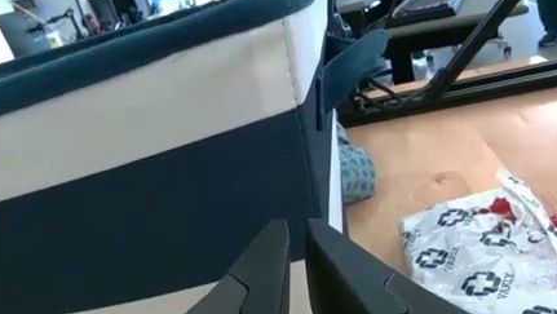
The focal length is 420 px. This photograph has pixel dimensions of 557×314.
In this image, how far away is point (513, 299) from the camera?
0.275 meters

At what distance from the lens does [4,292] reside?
16.6cm

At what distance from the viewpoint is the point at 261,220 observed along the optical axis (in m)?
0.158

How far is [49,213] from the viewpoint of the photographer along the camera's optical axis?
0.497ft

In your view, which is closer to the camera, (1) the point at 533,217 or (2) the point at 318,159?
(2) the point at 318,159

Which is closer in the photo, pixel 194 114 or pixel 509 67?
pixel 194 114

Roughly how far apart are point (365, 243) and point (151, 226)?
0.313 meters

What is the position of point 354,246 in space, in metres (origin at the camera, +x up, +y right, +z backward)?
(-0.019, 0.016, -0.088)

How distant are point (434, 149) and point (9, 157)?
0.526m

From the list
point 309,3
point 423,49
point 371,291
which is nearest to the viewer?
point 371,291

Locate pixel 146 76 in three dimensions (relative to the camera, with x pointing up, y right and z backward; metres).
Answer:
(0.026, -0.043, -0.134)

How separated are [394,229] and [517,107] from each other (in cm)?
32.0

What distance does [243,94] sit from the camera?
0.462 feet

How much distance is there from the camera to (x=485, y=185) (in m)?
0.469

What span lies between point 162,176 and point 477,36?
2.031 ft

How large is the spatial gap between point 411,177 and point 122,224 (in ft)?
1.401

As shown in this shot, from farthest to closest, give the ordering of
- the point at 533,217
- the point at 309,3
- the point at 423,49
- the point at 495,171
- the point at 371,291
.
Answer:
the point at 423,49 → the point at 495,171 → the point at 533,217 → the point at 309,3 → the point at 371,291

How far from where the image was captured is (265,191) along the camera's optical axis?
0.154m

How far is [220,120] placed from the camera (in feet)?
0.471

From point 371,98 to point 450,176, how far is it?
254 mm

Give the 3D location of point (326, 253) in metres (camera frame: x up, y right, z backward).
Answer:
(-0.019, 0.009, -0.084)

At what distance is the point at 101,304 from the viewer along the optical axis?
0.560ft

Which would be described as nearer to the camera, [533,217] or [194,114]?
[194,114]
